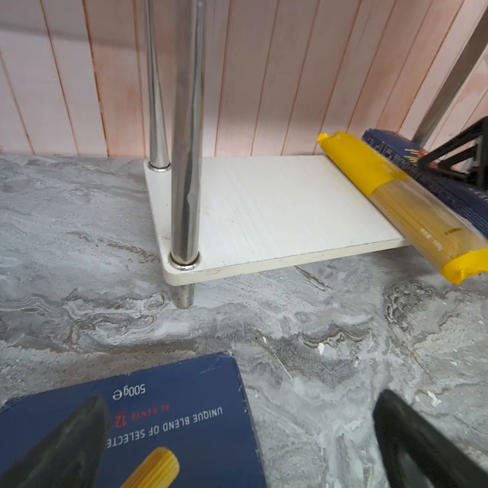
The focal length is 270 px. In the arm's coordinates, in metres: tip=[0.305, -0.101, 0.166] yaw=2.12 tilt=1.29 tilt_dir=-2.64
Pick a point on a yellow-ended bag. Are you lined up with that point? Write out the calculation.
Yellow-ended bag: at (444, 238)
Where the gripper would land, going straight down: (215, 468)
Gap right in the image: about 0.249 m
Gap up in the image: about 0.202 m
Image right, in the arm's axes = (cos(yaw), sin(yaw)) = (cos(2.12), sin(2.12)) = (-0.522, 0.853)
Image up, in the arm's axes = (-sin(yaw), cos(yaw)) = (-0.853, -0.522)
Move = gap right * image right + gap up * image up = 0.249 * (-0.522, 0.853) + 0.202 * (-0.853, -0.522) = (-0.302, 0.107) m
Goal = tip + move = (0.305, -0.101) + (-0.302, 0.107) = (0.003, 0.006) m
Distance to move = sqrt((-0.302)^2 + 0.107^2) = 0.320 m
Lined up (within 0.02 m)? 0.320 >= 0.02, so no
